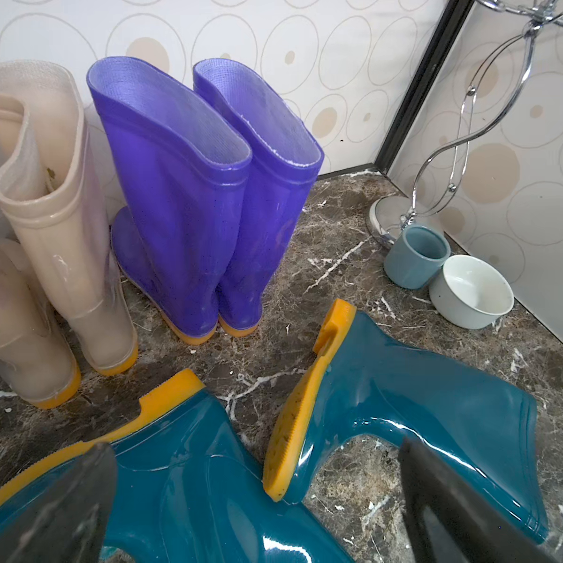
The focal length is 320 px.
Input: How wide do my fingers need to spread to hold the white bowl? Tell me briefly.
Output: I'd estimate 0.116 m.
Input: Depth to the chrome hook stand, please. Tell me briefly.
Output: I'd estimate 0.615 m.
